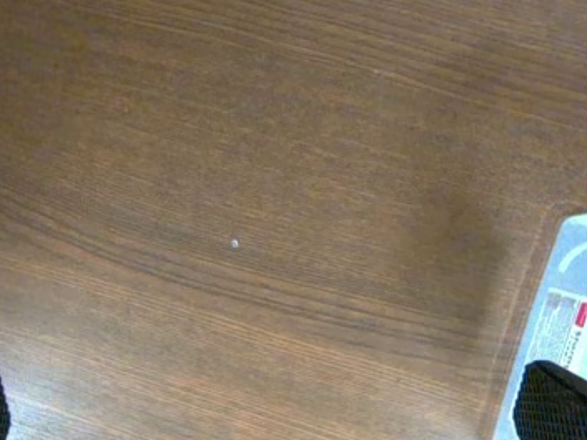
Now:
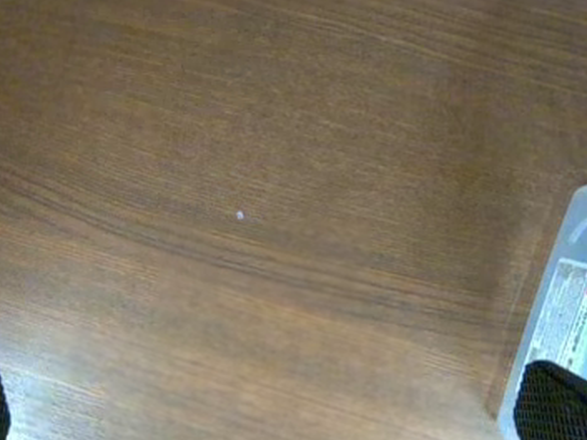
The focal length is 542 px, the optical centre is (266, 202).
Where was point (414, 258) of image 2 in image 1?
[406, 286]
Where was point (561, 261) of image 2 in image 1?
[550, 290]
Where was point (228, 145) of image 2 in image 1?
[223, 174]
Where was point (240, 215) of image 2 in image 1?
[235, 242]
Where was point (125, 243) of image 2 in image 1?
[120, 270]
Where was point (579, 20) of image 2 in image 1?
[565, 55]
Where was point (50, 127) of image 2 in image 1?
[48, 154]
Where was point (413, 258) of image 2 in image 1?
[405, 286]
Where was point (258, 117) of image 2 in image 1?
[253, 146]
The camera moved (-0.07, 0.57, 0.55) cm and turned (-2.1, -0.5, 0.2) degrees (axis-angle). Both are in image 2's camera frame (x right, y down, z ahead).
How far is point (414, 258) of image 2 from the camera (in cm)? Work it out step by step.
Match in image 1: (406, 286)
Lens distortion: small
With the camera's turn undone = (406, 286) rotated by (2.1, 0.5, -0.2) degrees = (411, 265)
Parallax in y = 265 - 258 = 7 px, too small to triangulate
Depth by eye ≈ 34.1 cm
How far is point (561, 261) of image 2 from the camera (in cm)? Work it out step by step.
Match in image 1: (550, 290)
Lens distortion: small
With the camera's turn undone = (550, 290) rotated by (2.1, 0.5, -0.2) degrees = (555, 269)
Parallax in y = 269 - 261 = 8 px, too small to triangulate
Depth by eye ≈ 31.1 cm
